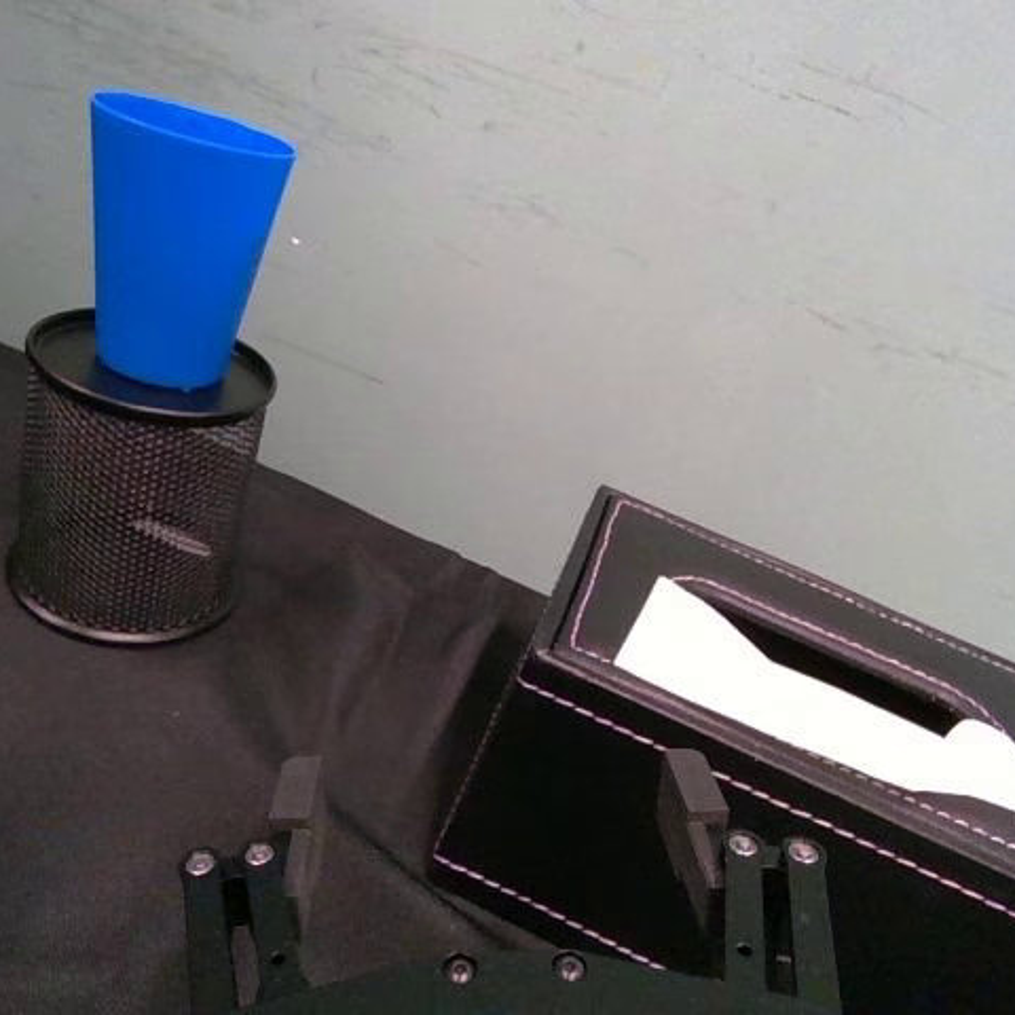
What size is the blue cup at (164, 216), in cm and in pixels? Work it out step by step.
Real span ~ 9.4 cm
Endpoints: (116, 371), (198, 111)
Apparent span = sqrt((198 - 116)**2 + (371 - 111)**2) = 273 px
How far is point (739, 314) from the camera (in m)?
0.629
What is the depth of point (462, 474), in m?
0.752
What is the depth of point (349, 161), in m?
0.671
